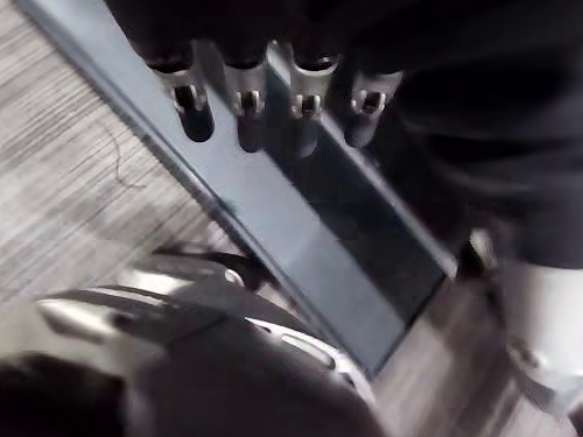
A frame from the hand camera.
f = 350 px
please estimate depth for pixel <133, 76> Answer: 46.6 centimetres
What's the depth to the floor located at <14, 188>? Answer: 52.1 centimetres
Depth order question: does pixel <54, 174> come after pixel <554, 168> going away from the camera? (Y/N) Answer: Y
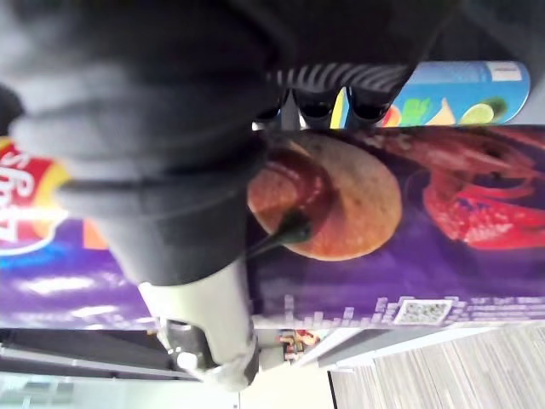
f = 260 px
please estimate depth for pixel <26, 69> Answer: 4.0 centimetres
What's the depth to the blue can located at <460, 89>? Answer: 23.0 centimetres
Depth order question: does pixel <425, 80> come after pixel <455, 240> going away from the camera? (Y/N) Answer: Y
